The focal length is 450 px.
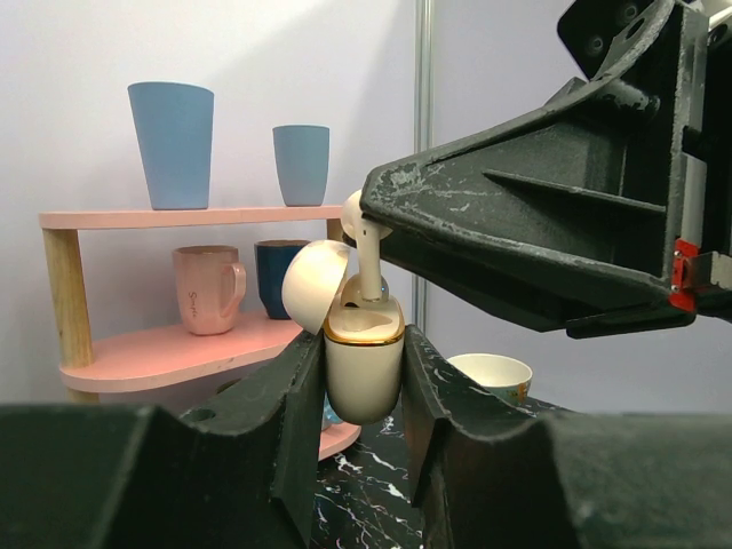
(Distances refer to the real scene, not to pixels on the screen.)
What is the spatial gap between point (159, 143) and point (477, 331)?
2.444 feet

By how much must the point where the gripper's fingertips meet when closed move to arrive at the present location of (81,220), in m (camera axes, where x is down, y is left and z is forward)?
(-0.075, 0.269, 0.269)

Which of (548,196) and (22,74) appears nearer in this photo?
(548,196)

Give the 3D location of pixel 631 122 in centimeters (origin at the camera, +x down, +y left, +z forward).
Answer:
(-4.7, -7.9, 13.2)

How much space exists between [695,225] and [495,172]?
0.058 meters

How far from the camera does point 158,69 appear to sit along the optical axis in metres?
0.626

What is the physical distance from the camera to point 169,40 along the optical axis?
63.1cm

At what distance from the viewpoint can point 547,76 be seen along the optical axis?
0.802 meters

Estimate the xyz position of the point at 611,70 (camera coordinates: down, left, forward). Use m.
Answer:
(-0.061, -0.071, 0.128)

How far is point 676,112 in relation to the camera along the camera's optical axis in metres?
0.122

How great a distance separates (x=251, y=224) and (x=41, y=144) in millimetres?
308

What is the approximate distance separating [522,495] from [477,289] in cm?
10.8

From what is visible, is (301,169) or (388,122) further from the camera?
(388,122)

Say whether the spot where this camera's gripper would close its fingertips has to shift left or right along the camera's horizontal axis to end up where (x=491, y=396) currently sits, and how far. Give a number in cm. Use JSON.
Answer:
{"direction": "right", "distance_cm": 2.7}

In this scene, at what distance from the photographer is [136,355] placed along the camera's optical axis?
0.512 m

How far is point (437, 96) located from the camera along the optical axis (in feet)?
3.225

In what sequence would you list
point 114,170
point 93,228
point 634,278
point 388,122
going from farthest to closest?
point 388,122 > point 114,170 > point 93,228 > point 634,278

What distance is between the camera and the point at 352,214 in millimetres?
122

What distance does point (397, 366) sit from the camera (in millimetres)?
119

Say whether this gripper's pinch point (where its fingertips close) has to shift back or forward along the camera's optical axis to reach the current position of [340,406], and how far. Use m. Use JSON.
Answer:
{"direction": "back", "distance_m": 0.030}

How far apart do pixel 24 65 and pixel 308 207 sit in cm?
37.0

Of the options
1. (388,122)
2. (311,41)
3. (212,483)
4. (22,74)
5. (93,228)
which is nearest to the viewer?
(212,483)

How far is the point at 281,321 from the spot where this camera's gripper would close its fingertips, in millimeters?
518

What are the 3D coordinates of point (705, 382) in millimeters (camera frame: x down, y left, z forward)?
(163, -529, 691)

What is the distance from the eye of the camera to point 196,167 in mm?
489

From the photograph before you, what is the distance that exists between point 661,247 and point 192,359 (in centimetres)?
48.2

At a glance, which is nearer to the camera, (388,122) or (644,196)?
(644,196)
